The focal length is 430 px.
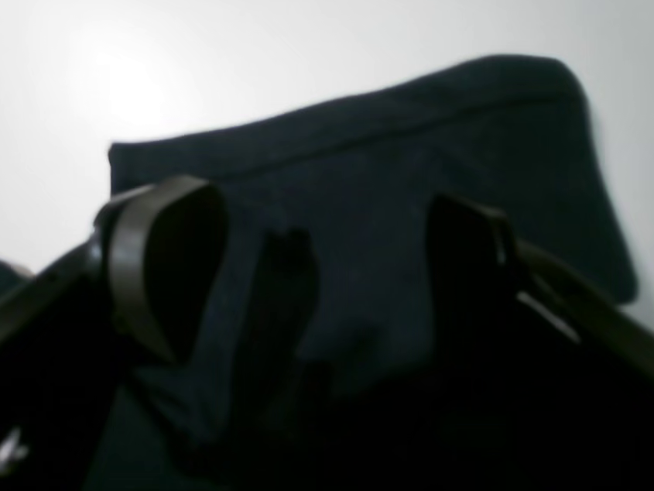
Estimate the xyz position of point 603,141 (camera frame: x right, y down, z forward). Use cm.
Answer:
(9.8, -3.7, 15.4)

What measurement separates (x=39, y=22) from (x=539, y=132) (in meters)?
0.22

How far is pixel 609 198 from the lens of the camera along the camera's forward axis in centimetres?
15.2

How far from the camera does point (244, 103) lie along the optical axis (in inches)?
6.62

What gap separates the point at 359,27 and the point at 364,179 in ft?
0.23

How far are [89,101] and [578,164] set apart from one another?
195 mm

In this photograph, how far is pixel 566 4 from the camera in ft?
0.52

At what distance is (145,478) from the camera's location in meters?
0.16

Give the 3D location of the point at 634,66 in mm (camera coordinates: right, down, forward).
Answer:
(109, -64, 154)

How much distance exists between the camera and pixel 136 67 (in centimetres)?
17.7

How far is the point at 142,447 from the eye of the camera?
15.6cm

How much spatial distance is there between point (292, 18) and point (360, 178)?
8.1 centimetres

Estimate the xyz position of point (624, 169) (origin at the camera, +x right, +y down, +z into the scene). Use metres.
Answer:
(0.104, -0.026, 0.153)

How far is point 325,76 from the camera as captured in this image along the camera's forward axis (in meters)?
0.17

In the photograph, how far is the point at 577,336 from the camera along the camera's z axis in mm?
64

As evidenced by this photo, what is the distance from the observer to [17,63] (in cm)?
18.5

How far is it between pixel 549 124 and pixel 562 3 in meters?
0.05

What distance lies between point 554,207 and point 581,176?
0.91 inches
